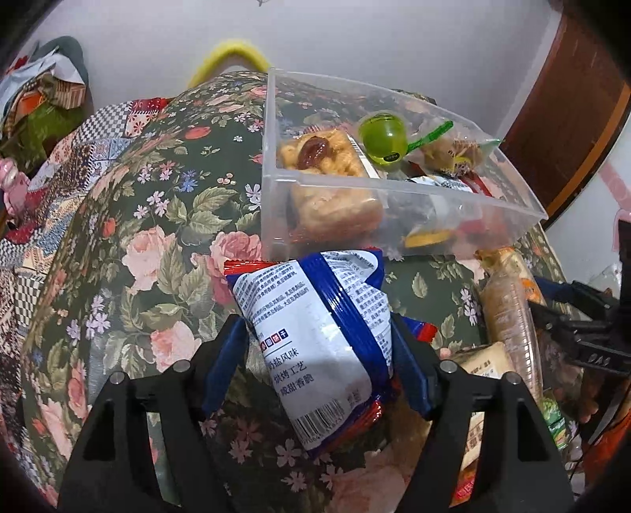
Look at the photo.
Question: Which sits further from the lens, the surface at (362, 450) or the surface at (475, 298)? Answer in a sentence.
Answer: Of the pair the surface at (475, 298) and the surface at (362, 450), the one farther out is the surface at (475, 298).

Question: Which sits further from the lens, the surface at (349, 199) or the surface at (307, 130)? Answer in a sentence.
Answer: Of the pair the surface at (307, 130) and the surface at (349, 199), the one farther out is the surface at (307, 130).

Question: Which sits further from the lens, the surface at (383, 117) or the surface at (194, 386)? Answer in a sentence.
Answer: Of the pair the surface at (194, 386) and the surface at (383, 117), the one farther out is the surface at (383, 117).

Question: What is the true 3D distance from the surface at (349, 199) to the surface at (194, 161)? Answer in a sentence.
Answer: The distance of the surface at (349, 199) from the surface at (194, 161) is about 15.8 cm.

Question: Depth to the surface at (194, 161), please. Answer in a sentence.
Answer: From where the picture was taken, the surface at (194, 161) is about 18.5 cm away.

